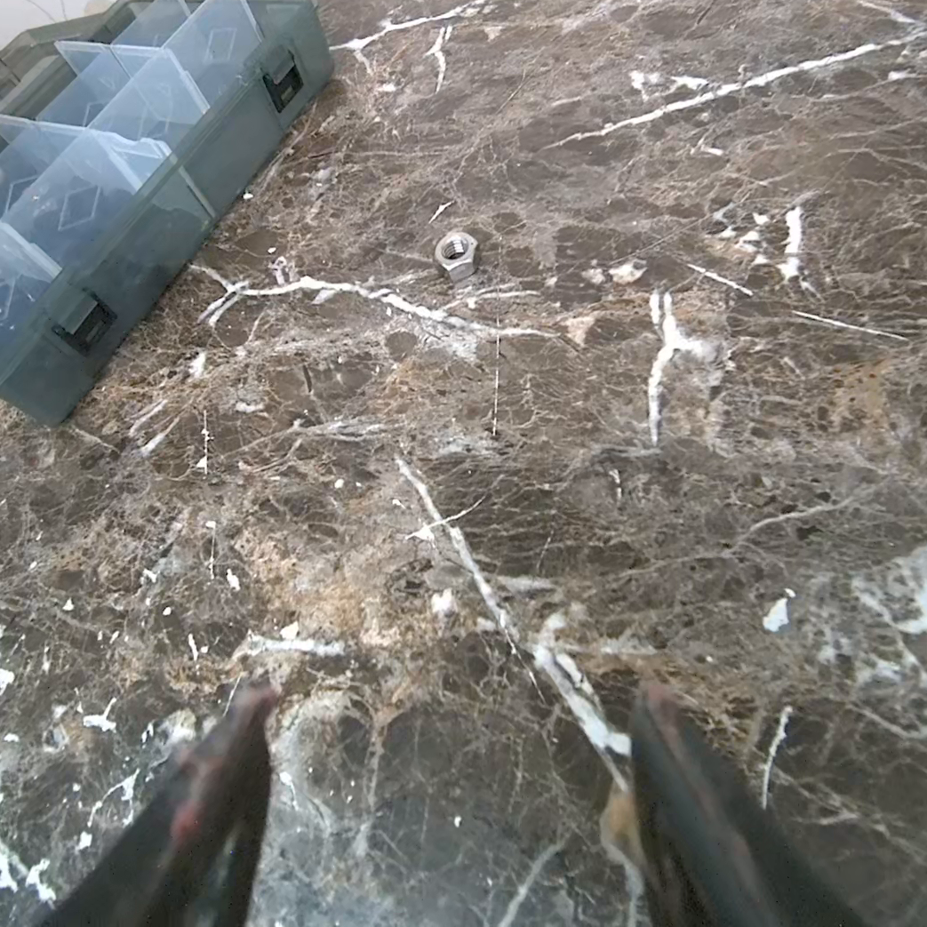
Question: How far away along the pointing direction is the single silver nut at x=456, y=254 from the gripper fingertips? Reply in plain English.
Answer: Around 244 millimeters to go.

Question: lateral/vertical alignment correction for the single silver nut at x=456, y=254
Reply in plain English.
Answer: Move 2 millimeters to the right and 8 millimeters up.

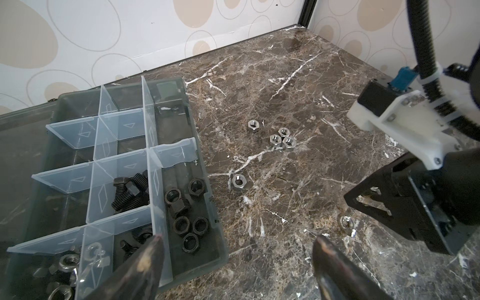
Question: How far away along the pointing direction is the stray nut at x=346, y=223 from the gripper fingertips? Reply in plain English.
Answer: Around 111 millimeters to go.

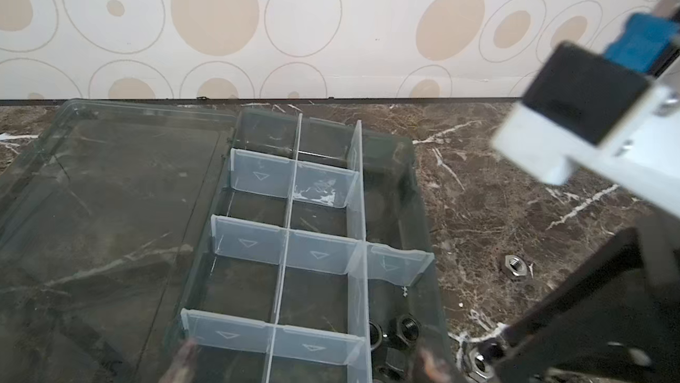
Question: How far away along the pointing direction is the containers at x=311, y=295 from the gripper fingertips? Reply in plain English.
Answer: Around 166 millimeters to go.

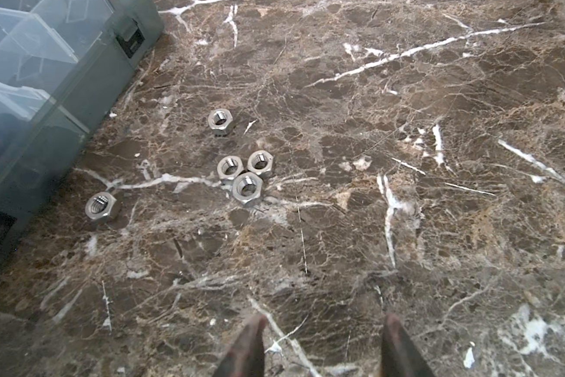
Question: How far away along the pointing direction is the box at x=36, y=145 from the gripper fingertips? Reply in plain English.
Answer: Around 142 millimeters to go.

